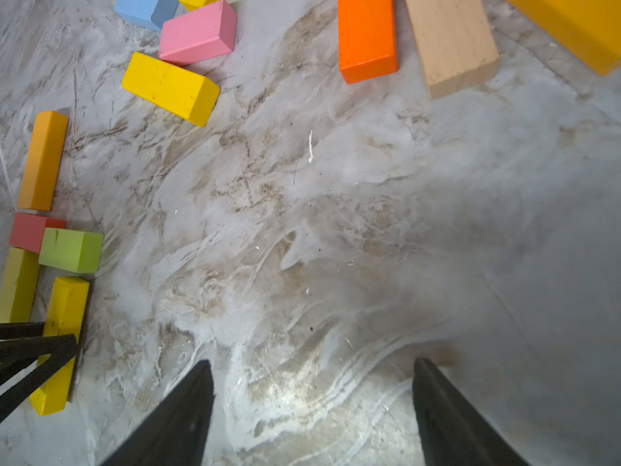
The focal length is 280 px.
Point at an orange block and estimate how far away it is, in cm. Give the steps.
Pixel: (43, 160)
Opposite edges: (33, 209), (53, 111)
Span in the image = √((53 − 33)² + (209 − 111)²) = 100 px
True span ≈ 8.9 cm
Distance from the camera = focal length × true span ÷ span in the image = 280 × 8.9 ÷ 100 = 24.9 cm
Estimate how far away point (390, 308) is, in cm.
13.6
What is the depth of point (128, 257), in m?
0.22
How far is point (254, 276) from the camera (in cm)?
16.9
